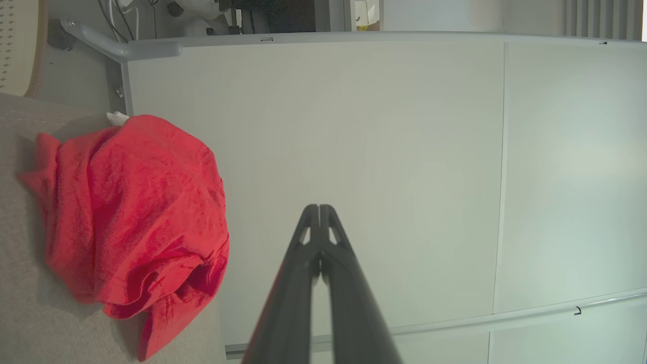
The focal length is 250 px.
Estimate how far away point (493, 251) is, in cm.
82.3
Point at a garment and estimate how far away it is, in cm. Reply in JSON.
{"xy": [124, 183], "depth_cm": 19.2}
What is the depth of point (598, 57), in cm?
71.8
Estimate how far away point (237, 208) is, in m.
0.759
